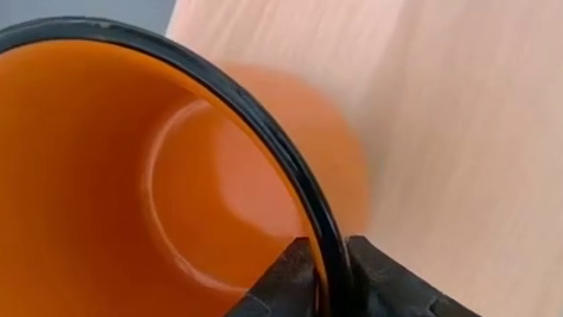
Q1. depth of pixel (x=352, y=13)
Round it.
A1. The range from the camera to pixel (x=352, y=13) is 17 cm.

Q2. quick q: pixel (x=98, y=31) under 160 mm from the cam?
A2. yep

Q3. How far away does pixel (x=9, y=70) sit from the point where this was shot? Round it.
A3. The range from the camera to pixel (x=9, y=70) is 11 cm.

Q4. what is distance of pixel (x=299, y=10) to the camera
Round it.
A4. In this image, the depth of pixel (x=299, y=10) is roughly 18 cm.

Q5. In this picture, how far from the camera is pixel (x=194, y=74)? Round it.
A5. From the viewpoint of this photo, pixel (x=194, y=74) is 9 cm away.

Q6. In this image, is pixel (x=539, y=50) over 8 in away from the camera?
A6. nope

